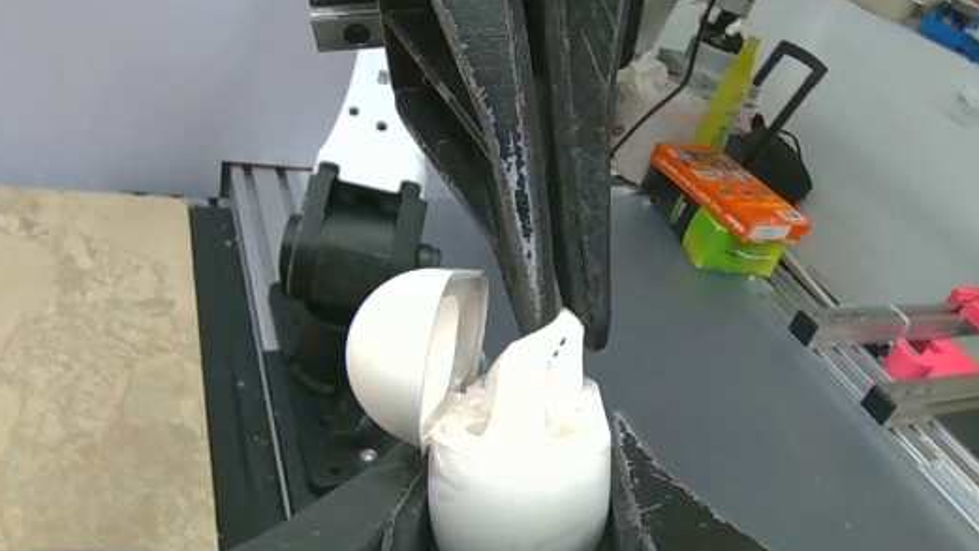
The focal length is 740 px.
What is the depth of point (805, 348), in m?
0.741
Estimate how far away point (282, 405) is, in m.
0.476
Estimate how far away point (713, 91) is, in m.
0.961
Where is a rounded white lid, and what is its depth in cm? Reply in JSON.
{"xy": [416, 337], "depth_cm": 10.7}
